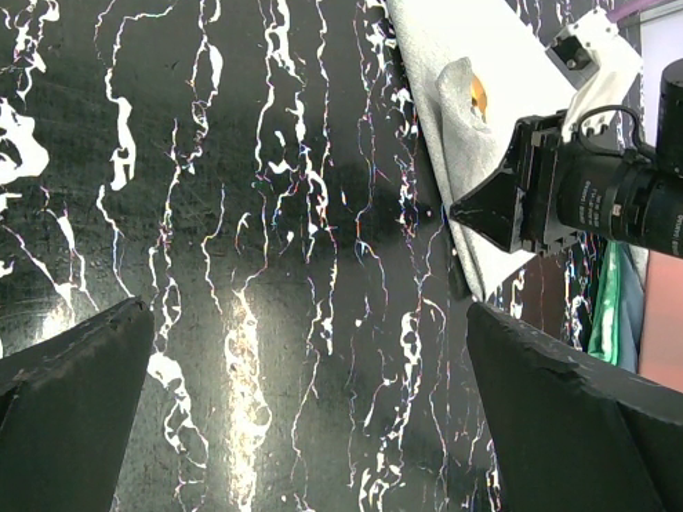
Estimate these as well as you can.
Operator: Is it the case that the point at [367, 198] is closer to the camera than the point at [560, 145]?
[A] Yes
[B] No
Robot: [B]
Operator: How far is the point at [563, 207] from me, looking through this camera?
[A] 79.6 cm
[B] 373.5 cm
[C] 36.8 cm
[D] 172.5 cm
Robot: [C]
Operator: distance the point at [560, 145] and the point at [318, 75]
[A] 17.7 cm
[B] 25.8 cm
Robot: [A]
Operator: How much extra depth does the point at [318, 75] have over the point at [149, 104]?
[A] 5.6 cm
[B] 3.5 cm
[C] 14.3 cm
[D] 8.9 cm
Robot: [D]
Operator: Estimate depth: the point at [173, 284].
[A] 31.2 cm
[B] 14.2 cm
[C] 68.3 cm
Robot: [A]
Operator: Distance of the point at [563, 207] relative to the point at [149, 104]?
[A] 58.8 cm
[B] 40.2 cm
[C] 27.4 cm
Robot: [C]
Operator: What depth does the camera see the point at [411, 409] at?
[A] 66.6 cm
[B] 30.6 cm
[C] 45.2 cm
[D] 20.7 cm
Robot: [C]
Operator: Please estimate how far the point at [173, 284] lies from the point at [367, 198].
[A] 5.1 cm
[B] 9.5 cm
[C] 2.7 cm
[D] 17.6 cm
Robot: [D]
